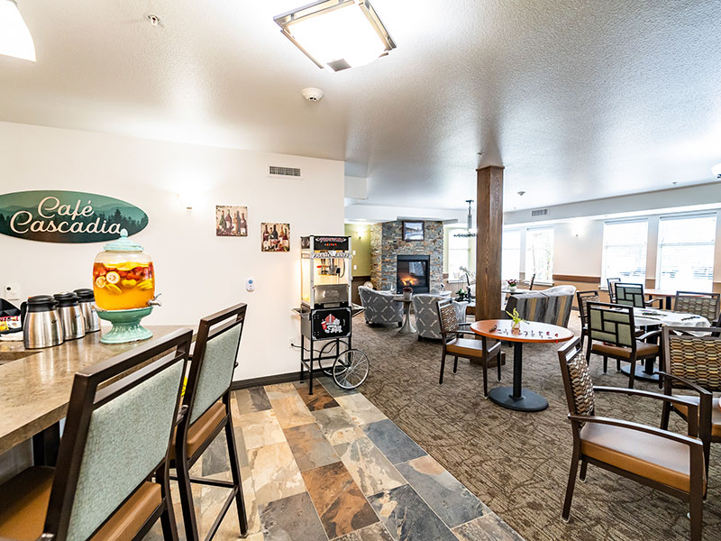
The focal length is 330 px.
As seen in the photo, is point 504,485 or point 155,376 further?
point 504,485

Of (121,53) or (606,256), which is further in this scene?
(606,256)

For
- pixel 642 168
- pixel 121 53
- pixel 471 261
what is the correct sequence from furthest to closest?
pixel 471 261 → pixel 642 168 → pixel 121 53

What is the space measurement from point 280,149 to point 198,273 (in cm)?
167

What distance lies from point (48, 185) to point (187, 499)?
3.30m

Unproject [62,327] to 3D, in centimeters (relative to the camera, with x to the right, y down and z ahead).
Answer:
(-145, 28, 160)

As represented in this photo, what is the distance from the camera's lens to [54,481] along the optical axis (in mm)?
642

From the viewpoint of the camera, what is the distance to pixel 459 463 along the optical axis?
243cm

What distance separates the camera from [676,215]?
7.02m

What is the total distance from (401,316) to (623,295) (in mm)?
3980

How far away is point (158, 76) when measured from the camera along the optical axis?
221 cm

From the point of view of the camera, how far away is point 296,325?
159 inches

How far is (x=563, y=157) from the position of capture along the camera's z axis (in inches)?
164

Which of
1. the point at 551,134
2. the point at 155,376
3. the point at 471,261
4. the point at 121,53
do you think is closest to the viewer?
the point at 155,376

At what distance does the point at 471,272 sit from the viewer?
1072cm

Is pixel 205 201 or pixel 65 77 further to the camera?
pixel 205 201

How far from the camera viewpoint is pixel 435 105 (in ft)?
8.79

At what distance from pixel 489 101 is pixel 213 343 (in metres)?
2.66

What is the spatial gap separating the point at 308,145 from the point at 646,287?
27.3 ft

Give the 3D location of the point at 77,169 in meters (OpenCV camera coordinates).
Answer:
(-2.73, -0.98, 3.15)

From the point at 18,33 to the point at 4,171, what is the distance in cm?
237

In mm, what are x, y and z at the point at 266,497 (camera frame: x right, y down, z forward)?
(-601, 1449, 2083)

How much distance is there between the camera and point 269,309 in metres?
3.91
